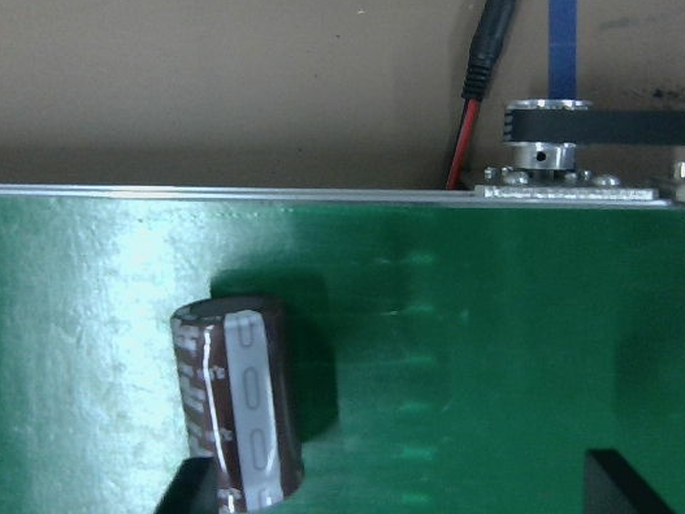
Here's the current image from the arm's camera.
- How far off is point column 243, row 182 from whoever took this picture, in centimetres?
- 23.7 centimetres or so.
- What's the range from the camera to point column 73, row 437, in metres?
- The camera is 0.194 metres from point column 73, row 437.
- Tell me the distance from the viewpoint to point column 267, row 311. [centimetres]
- About 16.5 centimetres.
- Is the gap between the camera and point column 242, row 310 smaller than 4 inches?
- no
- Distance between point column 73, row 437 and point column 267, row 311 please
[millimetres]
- 82 millimetres
